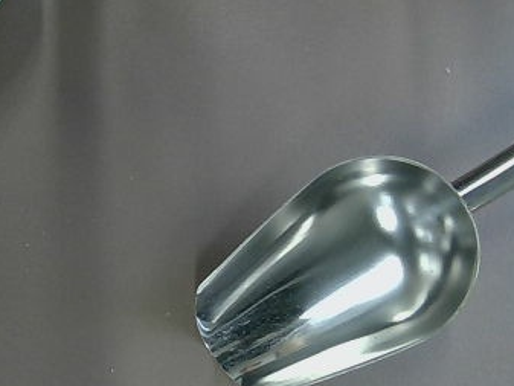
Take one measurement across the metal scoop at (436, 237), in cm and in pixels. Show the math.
Actual size ≈ 7.9 cm
Opposite edges: (371, 157), (473, 282)
Apparent size = √((473 - 371)² + (282 - 157)²) = 161 px
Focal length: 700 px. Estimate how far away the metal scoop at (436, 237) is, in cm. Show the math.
Distance from the camera = focal length · actual size / apparent size = 700 · 7.9 / 161 = 34.3 cm
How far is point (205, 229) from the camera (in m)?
0.39
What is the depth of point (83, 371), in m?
0.39
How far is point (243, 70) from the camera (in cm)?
38.7
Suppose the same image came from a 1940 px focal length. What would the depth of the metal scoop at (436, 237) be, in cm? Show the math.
Distance from the camera = focal length · actual size / apparent size = 1940 · 7.9 / 161 = 95.2 cm
